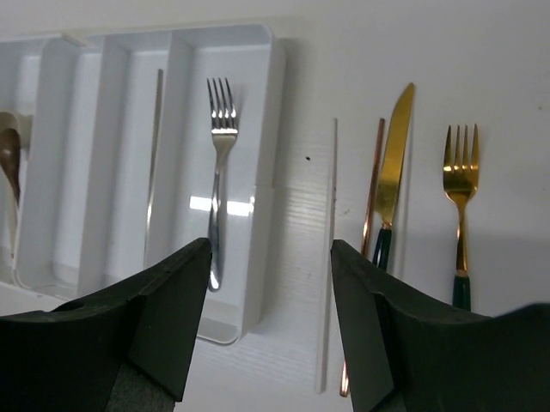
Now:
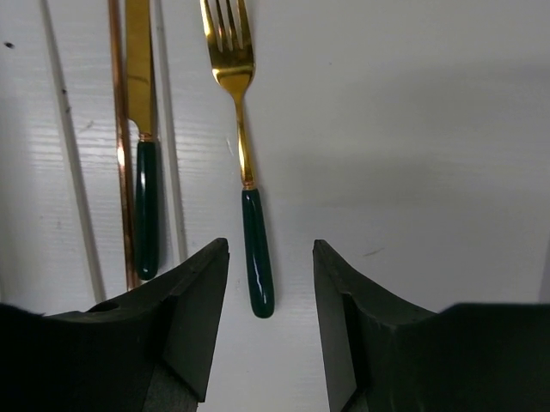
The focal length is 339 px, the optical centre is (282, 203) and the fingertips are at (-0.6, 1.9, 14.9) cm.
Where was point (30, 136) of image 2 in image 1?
[306, 214]
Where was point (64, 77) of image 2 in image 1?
[336, 180]
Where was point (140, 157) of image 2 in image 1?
[380, 239]
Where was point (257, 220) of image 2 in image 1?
[466, 301]
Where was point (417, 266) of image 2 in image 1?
out of view
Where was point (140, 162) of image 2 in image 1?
[379, 243]
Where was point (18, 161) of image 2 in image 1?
[293, 229]
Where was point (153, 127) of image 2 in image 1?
[393, 220]
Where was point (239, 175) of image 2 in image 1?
[454, 263]
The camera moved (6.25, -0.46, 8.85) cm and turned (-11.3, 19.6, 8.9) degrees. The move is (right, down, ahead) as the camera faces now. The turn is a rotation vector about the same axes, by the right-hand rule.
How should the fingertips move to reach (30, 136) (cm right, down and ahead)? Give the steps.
In image 1: (306, 214)
Lens distortion: small
With the camera's turn undone = (306, 214) rotated by (11.3, -19.6, -8.9) degrees = (183, 151)
Shift in x = 183 − 30 = 153 px
Pixels from centre = 183 − 282 = -99 px
Depth = (focal length × move right − pixels from centre × move ahead) / shift = (339 × 6.25 − (-99) × 8.85) / 153 = (2118.75 − (-876.15)) / 153 = 2994.9 / 153 = 19.6 cm
Right of the camera ≈ -14.8 cm
Down from the camera ≈ -4.0 cm
Offset = (right, down, depth) − fingertips = (-14.8, -4.0, 19.6) − (-0.6, 1.9, 14.9) = (-14.2, -5.9, 4.7) cm
Between the fingers? no
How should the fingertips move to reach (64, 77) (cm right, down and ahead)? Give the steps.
In image 1: (336, 180)
Lens distortion: small
With the camera's turn undone = (336, 180) rotated by (11.3, -19.6, -8.9) degrees = (209, 111)
Shift in x = 209 − 64 = 145 px
Pixels from centre = 209 − 282 = -73 px
Depth = (focal length × move right − pixels from centre × move ahead) / shift = (339 × 6.25 − (-73) × 8.85) / 145 = (2118.75 − (-646.05)) / 145 = 2764.8 / 145 = 19.1 cm
Right of the camera ≈ -12.5 cm
Down from the camera ≈ -7.2 cm
Offset = (right, down, depth) − fingertips = (-12.5, -7.2, 19.1) − (-0.6, 1.9, 14.9) = (-11.9, -9.1, 4.2) cm
Between the fingers? no
